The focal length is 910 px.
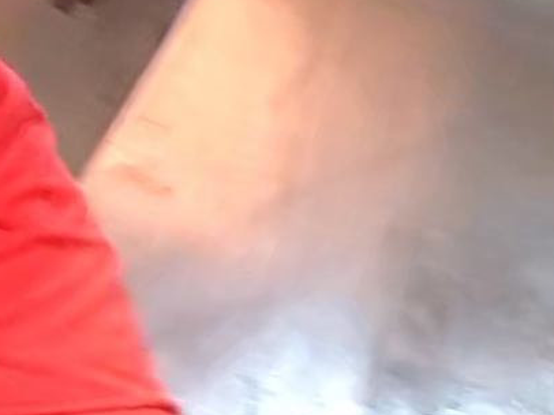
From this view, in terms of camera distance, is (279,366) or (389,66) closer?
(279,366)

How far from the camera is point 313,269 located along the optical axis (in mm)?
569

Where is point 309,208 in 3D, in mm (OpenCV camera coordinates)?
(21, 0, 594)

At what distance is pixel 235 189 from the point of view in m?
0.602

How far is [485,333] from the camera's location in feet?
1.736

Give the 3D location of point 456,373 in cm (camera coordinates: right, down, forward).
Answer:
(10.3, 9.5, 52.1)

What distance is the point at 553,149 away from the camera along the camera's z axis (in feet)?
1.911

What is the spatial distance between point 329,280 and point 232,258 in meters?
0.063

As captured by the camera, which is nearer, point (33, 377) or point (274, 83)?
point (33, 377)

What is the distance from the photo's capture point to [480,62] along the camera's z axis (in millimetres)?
629

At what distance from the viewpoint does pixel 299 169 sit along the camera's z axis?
60.6 centimetres

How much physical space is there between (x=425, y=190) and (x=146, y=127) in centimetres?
18.7

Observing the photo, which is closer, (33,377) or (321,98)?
(33,377)

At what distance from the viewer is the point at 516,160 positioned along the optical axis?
0.581 meters

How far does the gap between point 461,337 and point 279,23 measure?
28.6cm

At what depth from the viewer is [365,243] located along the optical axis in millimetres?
574

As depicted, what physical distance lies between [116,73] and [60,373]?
49.13 inches

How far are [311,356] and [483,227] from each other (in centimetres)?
13.3

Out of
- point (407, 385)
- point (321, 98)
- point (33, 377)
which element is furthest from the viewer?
point (321, 98)

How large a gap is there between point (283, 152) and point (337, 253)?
0.273 ft

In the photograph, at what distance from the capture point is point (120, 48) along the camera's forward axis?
1549mm

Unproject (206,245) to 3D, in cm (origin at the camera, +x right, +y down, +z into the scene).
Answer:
(-4.3, 2.3, 58.2)

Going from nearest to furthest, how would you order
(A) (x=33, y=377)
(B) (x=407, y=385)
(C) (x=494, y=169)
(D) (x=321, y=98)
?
(A) (x=33, y=377) < (B) (x=407, y=385) < (C) (x=494, y=169) < (D) (x=321, y=98)
